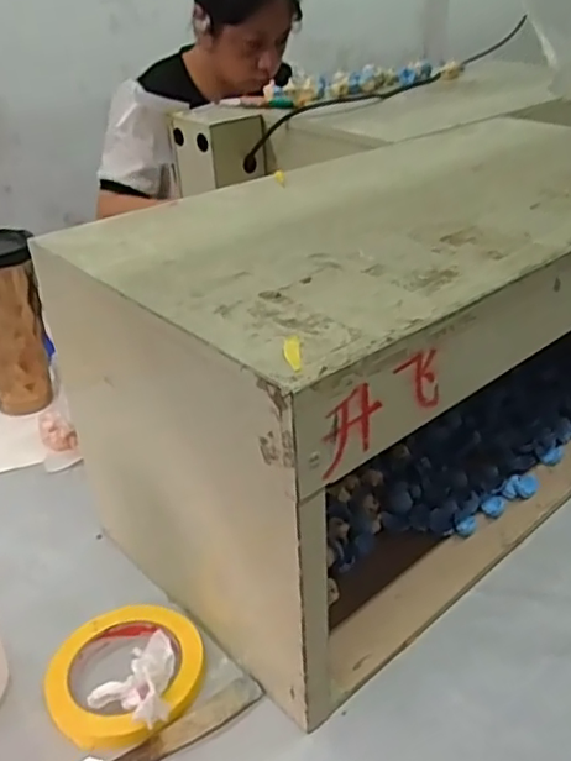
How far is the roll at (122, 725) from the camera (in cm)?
52.1
